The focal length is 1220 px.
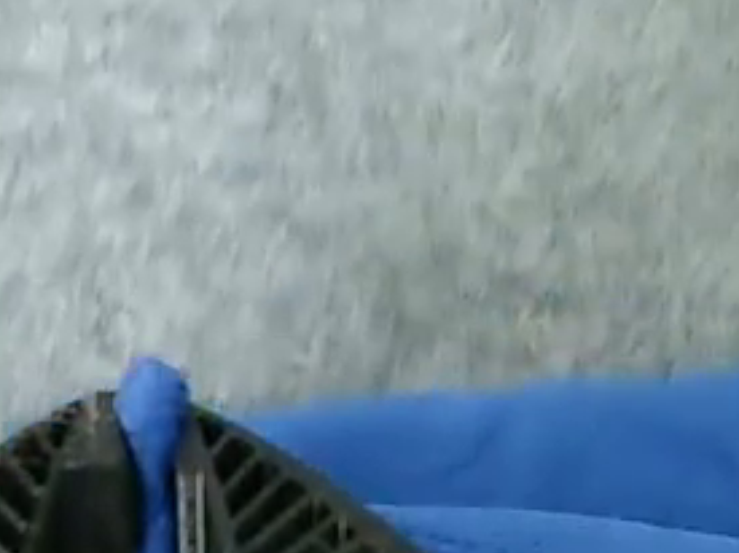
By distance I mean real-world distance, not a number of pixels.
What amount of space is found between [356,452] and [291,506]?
0.206 feet

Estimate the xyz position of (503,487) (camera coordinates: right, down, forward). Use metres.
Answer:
(0.019, 0.030, 0.179)

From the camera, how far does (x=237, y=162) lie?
0.19m

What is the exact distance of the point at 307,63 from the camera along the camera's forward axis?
0.640 feet

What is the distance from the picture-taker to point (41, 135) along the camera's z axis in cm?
18.8

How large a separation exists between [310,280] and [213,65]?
3.8 cm

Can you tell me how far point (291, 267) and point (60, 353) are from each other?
3.9 centimetres

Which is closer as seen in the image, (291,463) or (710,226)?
(291,463)

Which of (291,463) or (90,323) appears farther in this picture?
(90,323)

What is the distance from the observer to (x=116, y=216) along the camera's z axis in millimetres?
189

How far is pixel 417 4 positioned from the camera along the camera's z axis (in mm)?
199

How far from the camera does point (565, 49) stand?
20.2 cm

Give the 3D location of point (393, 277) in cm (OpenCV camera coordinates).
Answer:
(0.4, 0.0, 19.4)

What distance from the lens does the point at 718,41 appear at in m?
0.21

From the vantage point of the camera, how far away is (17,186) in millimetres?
187

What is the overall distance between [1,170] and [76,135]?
0.01m

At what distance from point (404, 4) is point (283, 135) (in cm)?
2.9

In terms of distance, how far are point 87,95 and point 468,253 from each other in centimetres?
6.5

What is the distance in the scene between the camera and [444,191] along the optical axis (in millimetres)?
197

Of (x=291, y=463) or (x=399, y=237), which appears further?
(x=399, y=237)

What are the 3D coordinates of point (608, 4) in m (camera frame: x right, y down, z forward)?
(0.038, -0.044, 0.204)
